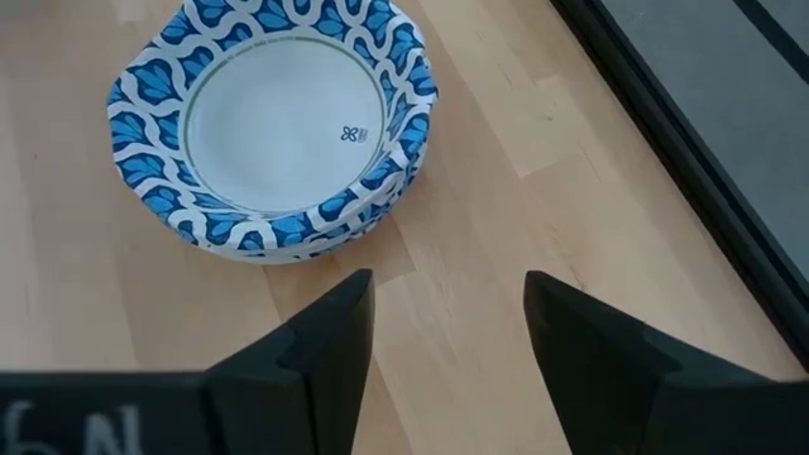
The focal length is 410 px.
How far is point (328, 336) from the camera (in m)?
0.07
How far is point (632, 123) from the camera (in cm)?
30.3
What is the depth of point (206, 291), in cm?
26.8
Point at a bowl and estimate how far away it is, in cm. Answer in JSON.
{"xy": [271, 103], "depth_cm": 26.8}
